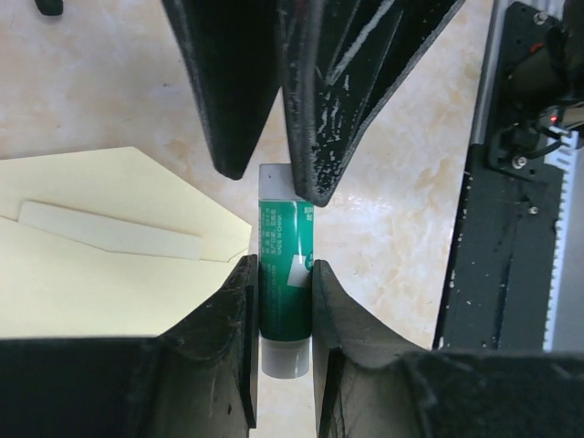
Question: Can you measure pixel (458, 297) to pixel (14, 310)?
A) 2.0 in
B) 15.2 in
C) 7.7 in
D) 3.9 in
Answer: B

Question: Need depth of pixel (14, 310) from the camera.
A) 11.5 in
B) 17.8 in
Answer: A

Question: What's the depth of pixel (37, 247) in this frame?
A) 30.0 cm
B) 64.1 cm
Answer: A

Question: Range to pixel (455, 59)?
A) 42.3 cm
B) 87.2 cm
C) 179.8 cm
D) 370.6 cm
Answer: A

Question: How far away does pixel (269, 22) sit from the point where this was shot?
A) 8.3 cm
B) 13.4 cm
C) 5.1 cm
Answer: B

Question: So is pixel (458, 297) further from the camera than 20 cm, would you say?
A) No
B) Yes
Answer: B

